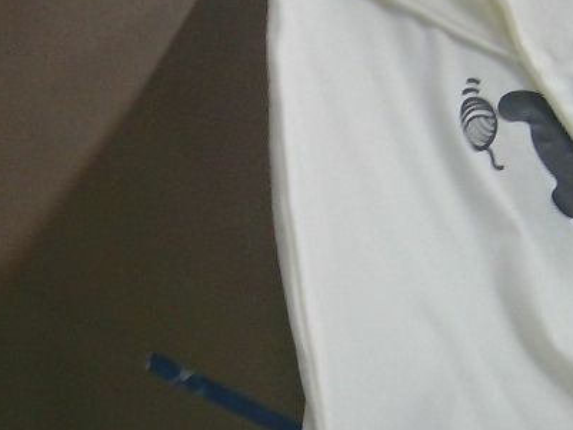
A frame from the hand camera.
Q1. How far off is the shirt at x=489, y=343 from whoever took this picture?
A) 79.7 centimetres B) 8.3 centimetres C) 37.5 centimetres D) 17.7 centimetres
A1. C

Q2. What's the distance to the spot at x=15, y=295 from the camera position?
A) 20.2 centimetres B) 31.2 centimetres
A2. B

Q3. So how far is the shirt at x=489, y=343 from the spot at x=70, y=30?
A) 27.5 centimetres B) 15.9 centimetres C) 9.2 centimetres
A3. A

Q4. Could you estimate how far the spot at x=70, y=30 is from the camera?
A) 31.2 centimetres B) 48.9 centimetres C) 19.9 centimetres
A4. A

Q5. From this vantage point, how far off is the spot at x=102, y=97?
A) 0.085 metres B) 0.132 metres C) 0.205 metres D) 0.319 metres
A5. D

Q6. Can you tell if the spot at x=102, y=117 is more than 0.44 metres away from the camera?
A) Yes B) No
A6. B

